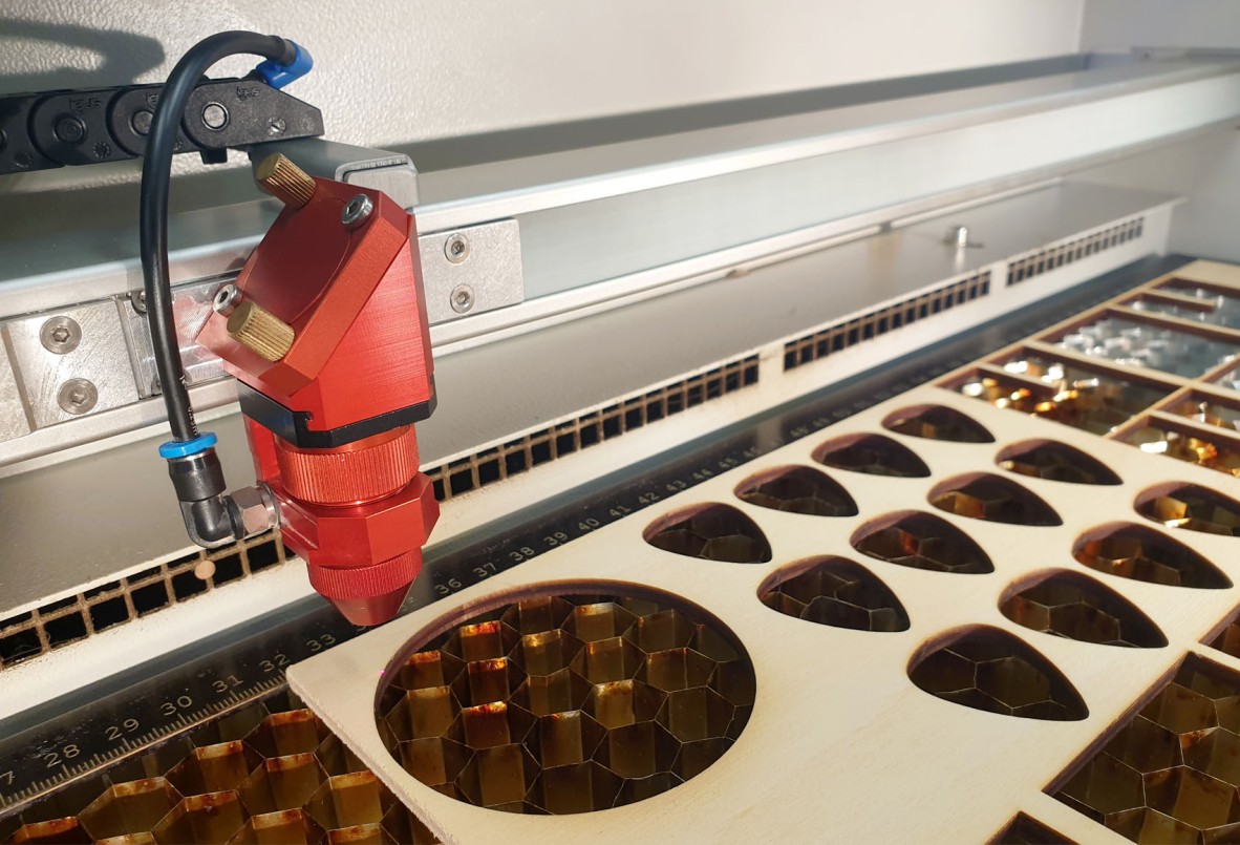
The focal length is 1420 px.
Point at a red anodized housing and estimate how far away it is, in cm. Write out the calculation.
Position in the image: (339, 391)
Edges: (324, 178), (365, 621)
Apparent span = √((365 − 324)² + (621 − 178)²) = 445 px
True span ≈ 7.1 cm
Distance from the camera = focal length × true span / apparent span = 1420 × 7.1 / 445 = 22.7 cm
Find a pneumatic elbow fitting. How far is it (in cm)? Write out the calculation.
Position in the image: (212, 497)
Edges: (165, 443), (252, 535)
Apparent span = √((252 − 165)² + (535 − 443)²) = 127 px
True span ≈ 2.1 cm
Distance from the camera = focal length × true span / apparent span = 1420 × 2.1 / 127 = 23.5 cm
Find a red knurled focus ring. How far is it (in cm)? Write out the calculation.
Position in the image: (349, 468)
Edges: (280, 479), (417, 458)
Apparent span = √((417 − 280)² + (479 − 458)²) = 139 px
True span ≈ 2.3 cm
Distance from the camera = focal length × true span / apparent span = 1420 × 2.3 / 139 = 23.5 cm
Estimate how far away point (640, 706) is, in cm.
29.4
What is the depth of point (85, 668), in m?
0.28
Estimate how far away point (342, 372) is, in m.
0.22
